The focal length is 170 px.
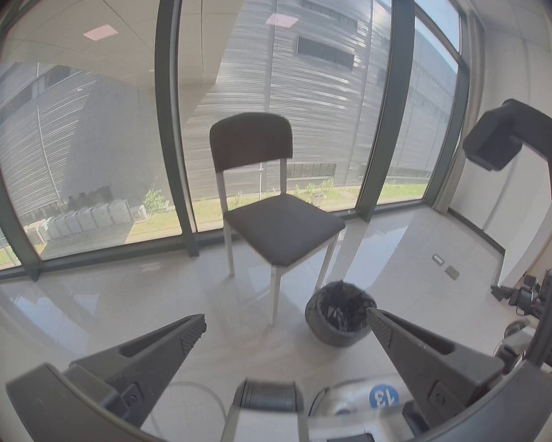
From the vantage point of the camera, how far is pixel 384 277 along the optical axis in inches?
38.60

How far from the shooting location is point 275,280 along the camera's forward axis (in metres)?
0.543

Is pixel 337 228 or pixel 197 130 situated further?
pixel 197 130

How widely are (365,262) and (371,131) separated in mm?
1024

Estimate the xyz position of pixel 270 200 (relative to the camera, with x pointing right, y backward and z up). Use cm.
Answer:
(-2.4, -78.3, 9.1)

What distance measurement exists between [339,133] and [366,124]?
28.6 centimetres

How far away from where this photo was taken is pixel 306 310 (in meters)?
0.620

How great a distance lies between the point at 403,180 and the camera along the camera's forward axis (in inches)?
65.91

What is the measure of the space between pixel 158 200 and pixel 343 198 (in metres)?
1.436

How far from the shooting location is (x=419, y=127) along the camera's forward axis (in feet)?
4.356

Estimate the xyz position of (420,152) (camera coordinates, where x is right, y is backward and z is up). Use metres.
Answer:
(1.622, -1.530, 0.796)

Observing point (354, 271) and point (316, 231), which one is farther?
point (354, 271)

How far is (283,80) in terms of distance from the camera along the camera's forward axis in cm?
81.4

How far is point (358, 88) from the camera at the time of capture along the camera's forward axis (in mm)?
971

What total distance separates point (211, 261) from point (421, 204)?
8.746 feet

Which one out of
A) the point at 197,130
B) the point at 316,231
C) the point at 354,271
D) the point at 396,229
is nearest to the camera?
the point at 316,231

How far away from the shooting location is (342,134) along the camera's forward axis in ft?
3.720

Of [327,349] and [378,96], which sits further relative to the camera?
[378,96]

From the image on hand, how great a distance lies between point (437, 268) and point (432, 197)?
1496 millimetres

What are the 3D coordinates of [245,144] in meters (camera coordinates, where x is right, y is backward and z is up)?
(-0.118, -0.637, 0.297)

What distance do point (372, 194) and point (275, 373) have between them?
1.459 metres

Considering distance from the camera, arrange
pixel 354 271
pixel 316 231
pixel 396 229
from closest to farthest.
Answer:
pixel 316 231 → pixel 354 271 → pixel 396 229

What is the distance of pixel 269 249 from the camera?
52.3cm
